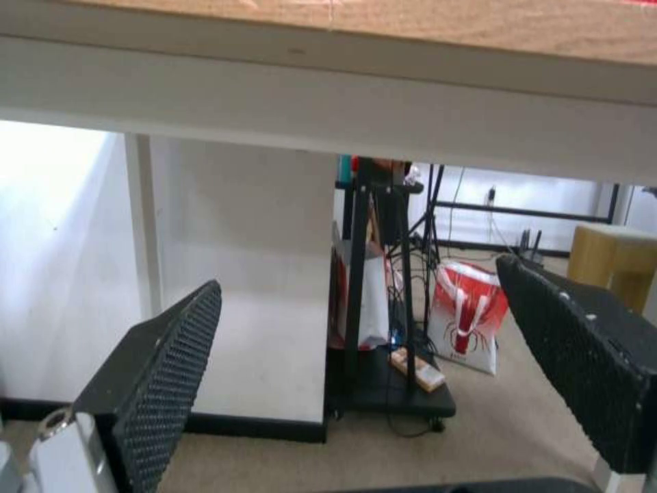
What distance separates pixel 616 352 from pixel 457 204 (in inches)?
112.22

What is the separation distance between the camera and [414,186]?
1004 millimetres

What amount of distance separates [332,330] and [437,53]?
42.81 inches

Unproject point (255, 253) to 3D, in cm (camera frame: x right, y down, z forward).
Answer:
(-18.8, 0.3, 85.1)

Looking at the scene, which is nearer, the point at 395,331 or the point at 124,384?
the point at 124,384

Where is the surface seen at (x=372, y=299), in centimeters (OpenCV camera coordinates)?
(14.5, 12.0, 112.2)

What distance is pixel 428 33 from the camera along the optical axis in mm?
157

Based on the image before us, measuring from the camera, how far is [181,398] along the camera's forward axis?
0.286ft

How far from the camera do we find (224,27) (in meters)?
0.167

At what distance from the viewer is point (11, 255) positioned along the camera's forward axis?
854mm

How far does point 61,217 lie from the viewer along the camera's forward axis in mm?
835

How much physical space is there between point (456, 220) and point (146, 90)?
2.997 metres

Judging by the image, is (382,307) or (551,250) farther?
(551,250)

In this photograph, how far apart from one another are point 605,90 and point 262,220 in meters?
0.715

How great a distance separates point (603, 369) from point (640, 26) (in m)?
0.154

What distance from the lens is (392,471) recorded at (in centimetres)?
90.8

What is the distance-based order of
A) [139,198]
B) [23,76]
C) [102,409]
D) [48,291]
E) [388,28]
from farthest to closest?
[48,291] > [139,198] > [23,76] > [388,28] > [102,409]

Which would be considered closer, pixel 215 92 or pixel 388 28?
pixel 388 28

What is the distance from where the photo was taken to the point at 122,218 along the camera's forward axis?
2.743 ft

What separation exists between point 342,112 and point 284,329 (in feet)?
2.322

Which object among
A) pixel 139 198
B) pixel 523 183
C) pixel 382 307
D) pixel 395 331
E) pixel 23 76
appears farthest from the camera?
pixel 523 183

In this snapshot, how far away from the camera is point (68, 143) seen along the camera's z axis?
0.796 m

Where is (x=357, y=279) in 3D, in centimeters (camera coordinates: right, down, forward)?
(8.4, 6.1, 99.4)
